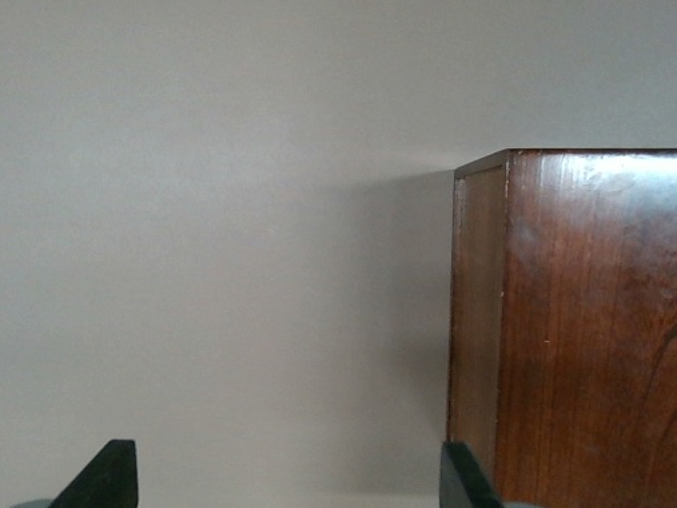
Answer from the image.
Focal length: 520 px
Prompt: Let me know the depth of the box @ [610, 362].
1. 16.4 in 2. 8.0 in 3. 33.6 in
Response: 1

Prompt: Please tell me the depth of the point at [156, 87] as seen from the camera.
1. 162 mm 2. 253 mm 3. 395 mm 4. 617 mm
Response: 4

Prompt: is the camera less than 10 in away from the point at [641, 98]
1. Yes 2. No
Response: 2

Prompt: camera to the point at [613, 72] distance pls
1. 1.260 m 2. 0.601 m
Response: 2

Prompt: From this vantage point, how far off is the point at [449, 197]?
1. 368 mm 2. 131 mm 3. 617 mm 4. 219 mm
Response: 3

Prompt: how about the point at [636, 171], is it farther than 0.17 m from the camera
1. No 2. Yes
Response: 2

